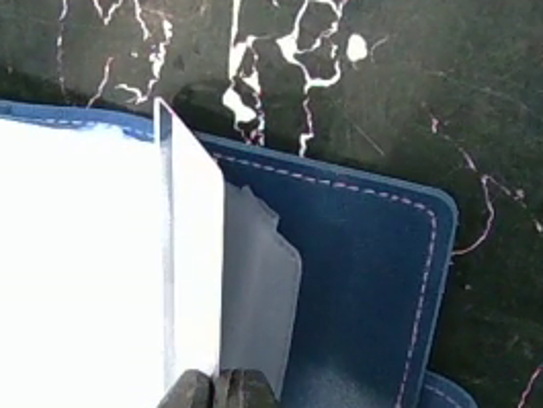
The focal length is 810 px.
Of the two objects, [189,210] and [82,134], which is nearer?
[189,210]

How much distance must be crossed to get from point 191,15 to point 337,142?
0.04 m

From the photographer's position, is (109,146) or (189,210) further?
(109,146)

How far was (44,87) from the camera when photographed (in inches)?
7.47

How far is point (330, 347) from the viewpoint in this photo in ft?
0.57

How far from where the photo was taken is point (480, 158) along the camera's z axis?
0.15 meters

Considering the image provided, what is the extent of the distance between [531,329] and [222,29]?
8.5cm

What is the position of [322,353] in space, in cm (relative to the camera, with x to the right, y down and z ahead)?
(1.1, 3.3, 17.5)

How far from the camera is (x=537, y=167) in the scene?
0.15 m

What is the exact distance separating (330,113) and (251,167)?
2.1 centimetres

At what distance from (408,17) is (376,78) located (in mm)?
13

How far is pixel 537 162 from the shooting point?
0.15m

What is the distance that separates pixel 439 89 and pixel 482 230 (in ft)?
0.09

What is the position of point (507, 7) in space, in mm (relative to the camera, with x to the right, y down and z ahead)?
(40, -33, 142)

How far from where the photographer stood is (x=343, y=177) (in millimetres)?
162

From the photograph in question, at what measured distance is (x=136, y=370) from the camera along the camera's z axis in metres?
0.19

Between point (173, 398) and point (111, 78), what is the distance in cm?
8.4

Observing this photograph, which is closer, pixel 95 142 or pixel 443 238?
pixel 443 238

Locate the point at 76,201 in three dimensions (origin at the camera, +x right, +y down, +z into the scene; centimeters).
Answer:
(-4.5, 0.0, 18.5)

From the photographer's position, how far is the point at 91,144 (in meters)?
0.18

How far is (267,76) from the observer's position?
0.17m
